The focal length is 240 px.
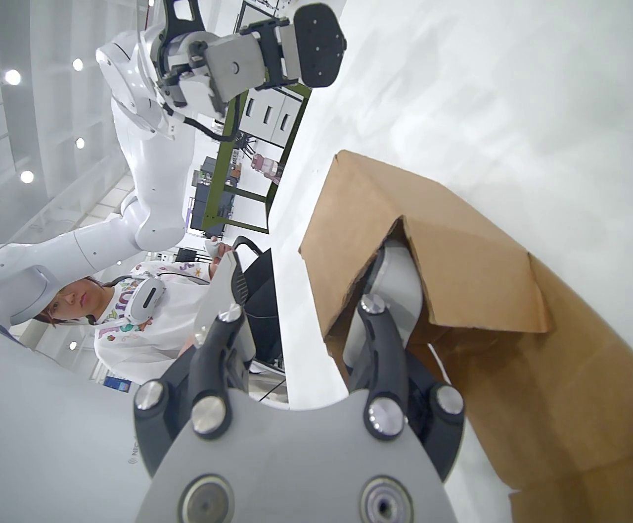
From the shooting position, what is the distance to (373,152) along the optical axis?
0.26 metres

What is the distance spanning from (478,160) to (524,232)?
0.06 metres

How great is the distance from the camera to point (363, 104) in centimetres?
29.0

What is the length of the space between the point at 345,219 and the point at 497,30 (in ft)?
0.56

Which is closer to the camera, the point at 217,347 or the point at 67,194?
the point at 217,347

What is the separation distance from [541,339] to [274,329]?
693 mm

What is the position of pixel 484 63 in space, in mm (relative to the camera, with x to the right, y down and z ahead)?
(116, -123, 150)

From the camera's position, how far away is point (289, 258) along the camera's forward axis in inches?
17.81

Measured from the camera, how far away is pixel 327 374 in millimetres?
264

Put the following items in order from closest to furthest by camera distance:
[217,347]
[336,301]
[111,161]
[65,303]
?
[217,347] < [336,301] < [65,303] < [111,161]

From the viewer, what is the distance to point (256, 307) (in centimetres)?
74.1

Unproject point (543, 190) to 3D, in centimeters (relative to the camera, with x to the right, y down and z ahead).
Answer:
(11.4, -2.7, 11.0)

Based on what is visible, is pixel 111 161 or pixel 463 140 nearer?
pixel 463 140

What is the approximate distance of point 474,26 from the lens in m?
0.16

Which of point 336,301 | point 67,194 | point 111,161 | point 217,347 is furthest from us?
point 111,161

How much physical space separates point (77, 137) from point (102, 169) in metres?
0.93

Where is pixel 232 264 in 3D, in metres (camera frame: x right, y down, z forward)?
(-0.040, 0.009, 0.115)

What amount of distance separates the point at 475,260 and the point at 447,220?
0.02 m

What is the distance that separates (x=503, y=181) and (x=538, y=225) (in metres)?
0.03

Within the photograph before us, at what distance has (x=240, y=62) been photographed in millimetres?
188

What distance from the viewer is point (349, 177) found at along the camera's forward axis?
122 mm

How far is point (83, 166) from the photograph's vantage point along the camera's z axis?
14.142 ft

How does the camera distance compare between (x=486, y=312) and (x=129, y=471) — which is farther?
(x=129, y=471)
